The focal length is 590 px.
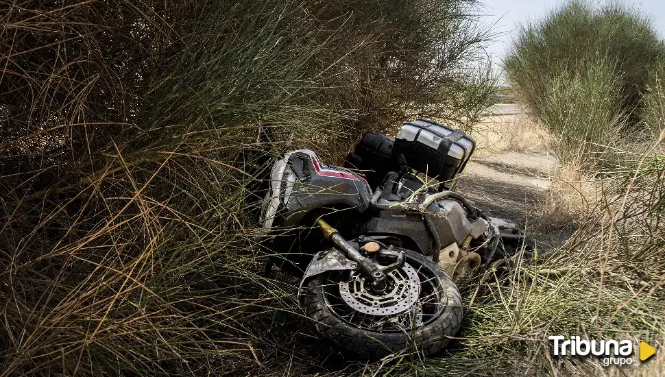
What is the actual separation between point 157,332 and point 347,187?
1.36m

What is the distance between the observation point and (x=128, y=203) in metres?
2.19

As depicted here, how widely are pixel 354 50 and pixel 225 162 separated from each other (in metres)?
3.16

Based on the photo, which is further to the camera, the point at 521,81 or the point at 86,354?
the point at 521,81

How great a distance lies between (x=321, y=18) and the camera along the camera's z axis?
5.80 metres

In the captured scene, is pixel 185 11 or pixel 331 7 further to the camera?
pixel 331 7

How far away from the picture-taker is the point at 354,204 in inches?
129

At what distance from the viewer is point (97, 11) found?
8.03ft

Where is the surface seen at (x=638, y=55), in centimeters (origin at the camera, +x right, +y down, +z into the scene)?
(808, -350, 1555)

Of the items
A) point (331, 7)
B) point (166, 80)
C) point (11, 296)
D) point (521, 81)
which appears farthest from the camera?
point (521, 81)

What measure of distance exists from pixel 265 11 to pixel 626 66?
14625mm

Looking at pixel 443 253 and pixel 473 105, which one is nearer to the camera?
pixel 443 253

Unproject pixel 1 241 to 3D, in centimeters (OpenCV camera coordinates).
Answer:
(-124, 20, 221)

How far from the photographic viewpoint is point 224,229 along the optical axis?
2.67 m

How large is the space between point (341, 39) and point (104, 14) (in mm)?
3510

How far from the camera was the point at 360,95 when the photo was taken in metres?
7.20

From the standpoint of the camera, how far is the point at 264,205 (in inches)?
125

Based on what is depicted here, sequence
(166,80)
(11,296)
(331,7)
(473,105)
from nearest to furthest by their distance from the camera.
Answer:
1. (11,296)
2. (166,80)
3. (331,7)
4. (473,105)

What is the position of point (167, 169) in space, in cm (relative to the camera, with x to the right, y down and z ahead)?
(-76, -9, 271)

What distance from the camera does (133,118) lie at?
2.67 meters

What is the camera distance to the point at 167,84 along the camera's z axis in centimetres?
271

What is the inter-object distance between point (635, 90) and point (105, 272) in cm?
1604

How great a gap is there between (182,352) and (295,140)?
1715 millimetres
